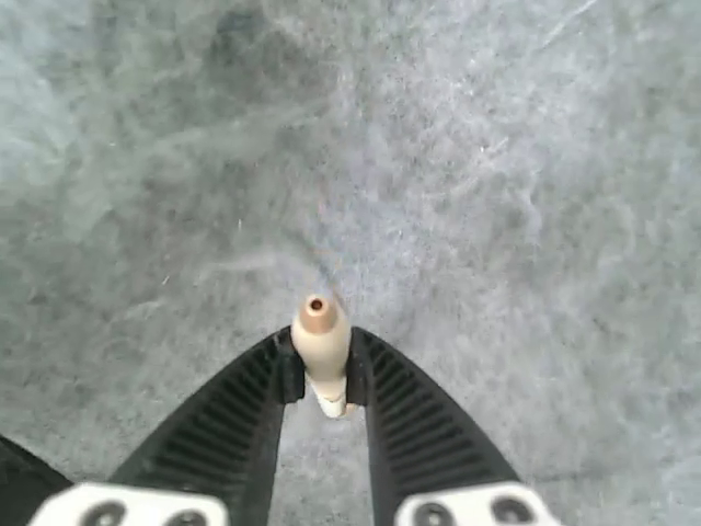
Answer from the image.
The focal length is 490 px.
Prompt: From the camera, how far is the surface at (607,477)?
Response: The camera is 26.1cm from the surface at (607,477).

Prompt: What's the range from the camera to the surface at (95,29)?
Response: Estimated at 18.4cm.

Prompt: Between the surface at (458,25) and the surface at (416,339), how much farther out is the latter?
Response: The surface at (416,339) is farther by 4.7cm.

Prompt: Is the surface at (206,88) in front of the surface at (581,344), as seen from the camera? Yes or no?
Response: Yes.

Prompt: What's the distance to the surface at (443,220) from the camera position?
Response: Depth: 21.1cm.

